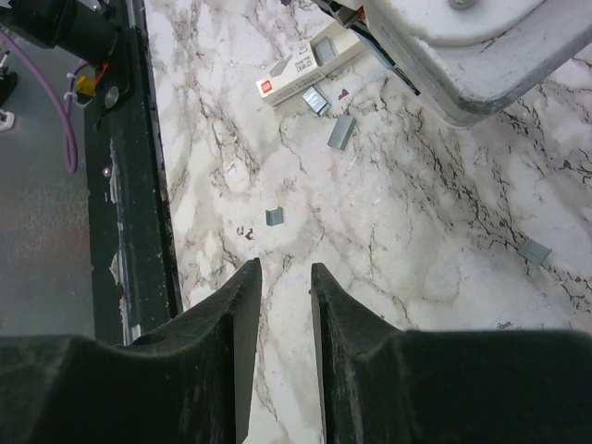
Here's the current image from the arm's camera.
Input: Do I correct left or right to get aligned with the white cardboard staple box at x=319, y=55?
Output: Right.
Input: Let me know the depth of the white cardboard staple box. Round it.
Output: 29 centimetres.
